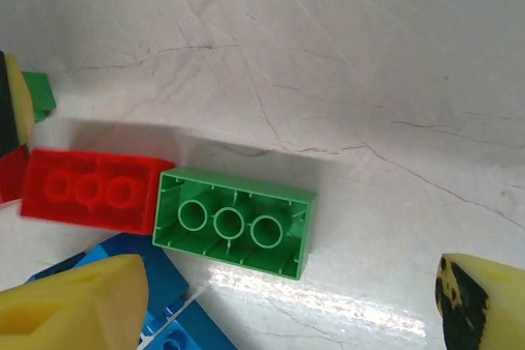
[request] Starting a slow upward pan at the bottom of the picture, which would a viewer see before the other: the green lego @ (36,82) or the red lego @ (89,188)?
(A) the red lego (B) the green lego
[reply] A
[request] Moving sideways at a steady speed, the green lego @ (36,82) would exit the picture quickest by heading which way, right or left?
(A) left (B) right
[reply] A
